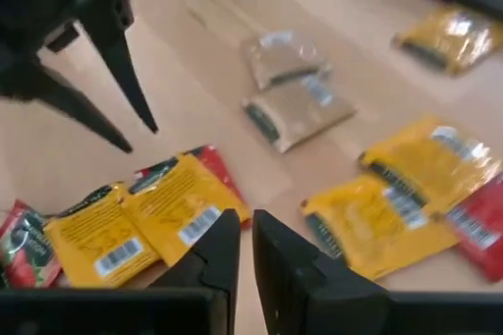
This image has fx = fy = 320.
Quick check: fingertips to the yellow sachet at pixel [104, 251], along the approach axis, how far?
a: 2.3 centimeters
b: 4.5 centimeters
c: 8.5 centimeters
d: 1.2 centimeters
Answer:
c: 8.5 centimeters
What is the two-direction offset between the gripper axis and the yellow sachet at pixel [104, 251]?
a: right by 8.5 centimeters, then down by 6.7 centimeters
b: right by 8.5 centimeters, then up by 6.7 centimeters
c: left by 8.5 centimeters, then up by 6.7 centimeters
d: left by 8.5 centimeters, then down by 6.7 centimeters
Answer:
d: left by 8.5 centimeters, then down by 6.7 centimeters
